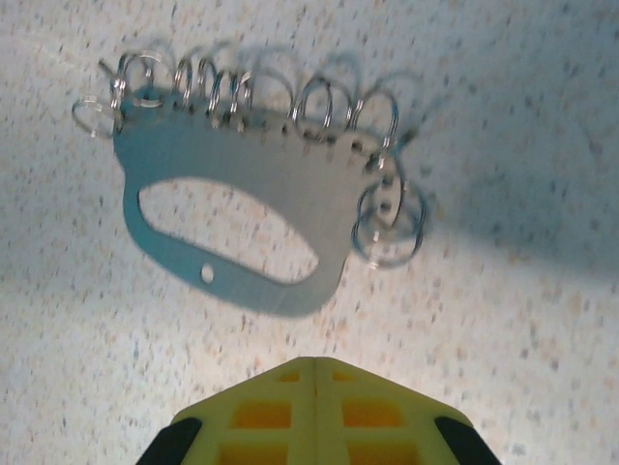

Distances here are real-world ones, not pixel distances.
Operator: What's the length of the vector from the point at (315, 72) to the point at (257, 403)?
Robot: 0.121 m.
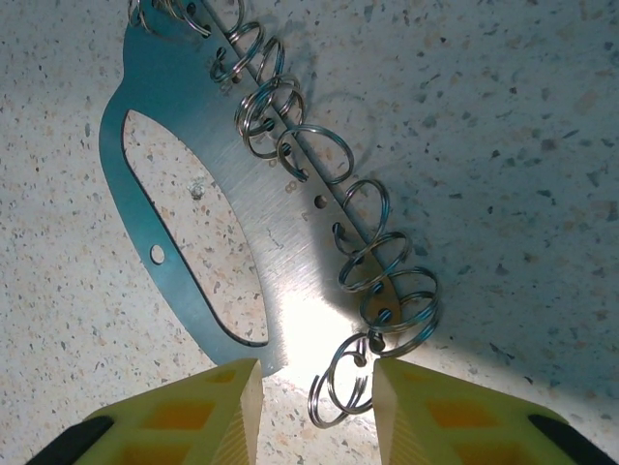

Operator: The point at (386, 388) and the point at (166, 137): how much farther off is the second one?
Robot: 0.064 m.
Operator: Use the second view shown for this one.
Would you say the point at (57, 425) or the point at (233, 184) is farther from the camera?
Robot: The point at (57, 425).
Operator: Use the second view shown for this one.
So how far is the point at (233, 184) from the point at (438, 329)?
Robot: 0.080 m.
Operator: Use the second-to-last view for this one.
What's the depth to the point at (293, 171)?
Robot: 0.152 m.
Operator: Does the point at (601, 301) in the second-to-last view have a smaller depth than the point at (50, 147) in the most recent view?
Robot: Yes.
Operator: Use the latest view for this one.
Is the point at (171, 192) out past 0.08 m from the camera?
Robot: Yes.
